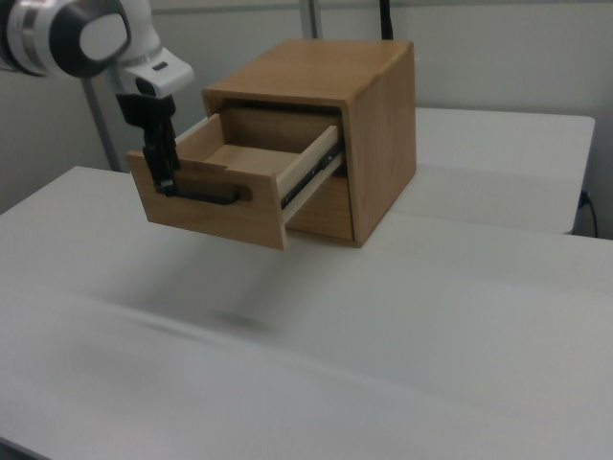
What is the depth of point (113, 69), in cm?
76.3
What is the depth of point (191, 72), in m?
0.777
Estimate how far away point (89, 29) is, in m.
0.664
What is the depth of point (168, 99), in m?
0.825
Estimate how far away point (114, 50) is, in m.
0.699
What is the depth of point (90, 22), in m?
0.661
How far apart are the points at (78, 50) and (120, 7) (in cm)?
8.5
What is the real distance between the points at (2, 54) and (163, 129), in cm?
23.2
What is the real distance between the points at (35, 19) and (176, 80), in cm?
17.7
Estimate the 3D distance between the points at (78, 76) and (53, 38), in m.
0.052
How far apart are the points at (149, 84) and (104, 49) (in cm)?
7.7
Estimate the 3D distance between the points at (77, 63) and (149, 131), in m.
0.171
